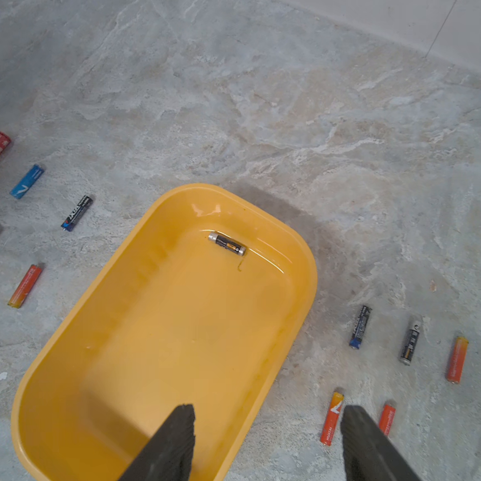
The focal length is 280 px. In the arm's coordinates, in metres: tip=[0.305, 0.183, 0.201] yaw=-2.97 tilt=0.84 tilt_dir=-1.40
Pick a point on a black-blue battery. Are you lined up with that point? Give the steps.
Black-blue battery: at (36, 171)
Spot straight below the gripper: (267, 388)
Error right in the image ≈ -0.285 m
Error up in the image ≈ 0.225 m
Image right, in the arm's axes = (cos(yaw), sin(yaw)) = (cos(-2.97), sin(-2.97)) = (-0.985, -0.171)
Image up, in the arm's axes = (-sin(yaw), cos(yaw)) = (0.171, -0.985)
Move = error right × image right + error up × image up = -0.285 × (-0.985, -0.171) + 0.225 × (0.171, -0.985) = (0.319, -0.173) m
Goal = tip + move = (0.305, 0.183) + (0.319, -0.173) = (0.624, 0.010) m
Distance to move = √(0.319² + (-0.173)²) = 0.363 m
Lined up (within 0.02 m)? 0.363 ≥ 0.02, so no
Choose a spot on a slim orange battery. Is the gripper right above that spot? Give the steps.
Slim orange battery: at (461, 343)
Spot straight below the gripper: (267, 388)
Error right in the image ≈ 0.197 m
Error up in the image ≈ 0.041 m
Image right, in the arm's axes = (cos(yaw), sin(yaw)) = (cos(-2.97), sin(-2.97)) = (-0.985, -0.171)
Image up, in the arm's axes = (-sin(yaw), cos(yaw)) = (0.171, -0.985)
Move = error right × image right + error up × image up = 0.197 × (-0.985, -0.171) + 0.041 × (0.171, -0.985) = (-0.187, -0.074) m
Goal = tip + move = (0.305, 0.183) + (-0.187, -0.074) = (0.118, 0.109) m
Distance to move = √((-0.187)² + (-0.074)²) = 0.201 m
Lined up (within 0.02 m)? 0.201 ≥ 0.02, so no
